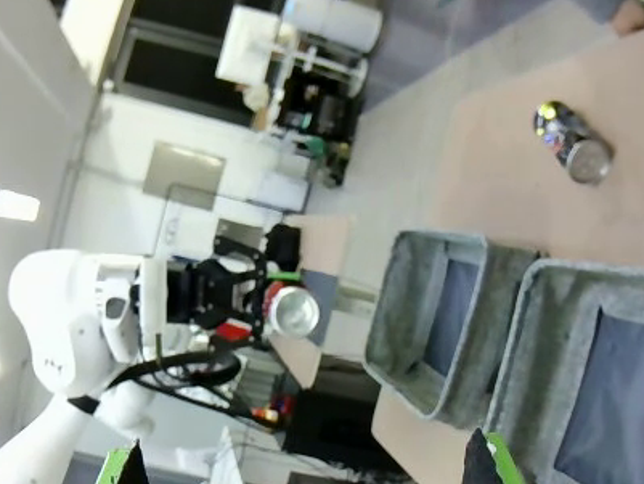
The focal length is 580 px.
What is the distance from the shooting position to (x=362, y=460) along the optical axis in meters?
1.95

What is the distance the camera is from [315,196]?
218.44 inches

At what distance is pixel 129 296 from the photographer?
608 mm

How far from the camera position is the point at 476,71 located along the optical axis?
2.93 m

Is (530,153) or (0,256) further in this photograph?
(0,256)

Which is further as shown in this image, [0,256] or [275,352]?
[0,256]

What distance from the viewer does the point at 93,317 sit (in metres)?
0.63

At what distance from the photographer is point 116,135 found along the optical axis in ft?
17.04

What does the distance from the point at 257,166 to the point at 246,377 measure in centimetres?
355.3

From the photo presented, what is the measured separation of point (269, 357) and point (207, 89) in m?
3.59

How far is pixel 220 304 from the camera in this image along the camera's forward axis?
648 mm

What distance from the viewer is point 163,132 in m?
5.26

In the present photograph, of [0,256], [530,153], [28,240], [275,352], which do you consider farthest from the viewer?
[28,240]

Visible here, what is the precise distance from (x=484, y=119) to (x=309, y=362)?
127.8 centimetres

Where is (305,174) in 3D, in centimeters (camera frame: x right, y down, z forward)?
(-14.3, -63.1, 550.4)

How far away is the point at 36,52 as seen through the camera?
3.74 meters

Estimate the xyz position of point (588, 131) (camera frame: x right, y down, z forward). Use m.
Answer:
(0.293, -0.125, 0.599)

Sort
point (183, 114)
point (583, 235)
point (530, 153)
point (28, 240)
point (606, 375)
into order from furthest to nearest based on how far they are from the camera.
1. point (183, 114)
2. point (28, 240)
3. point (530, 153)
4. point (583, 235)
5. point (606, 375)

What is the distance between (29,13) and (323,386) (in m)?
3.27

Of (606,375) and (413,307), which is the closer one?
(606,375)

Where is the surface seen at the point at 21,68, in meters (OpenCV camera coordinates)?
(-2.014, -1.240, 3.579)

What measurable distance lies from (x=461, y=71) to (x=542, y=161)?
8.504 ft

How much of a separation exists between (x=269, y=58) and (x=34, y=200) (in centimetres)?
227.7
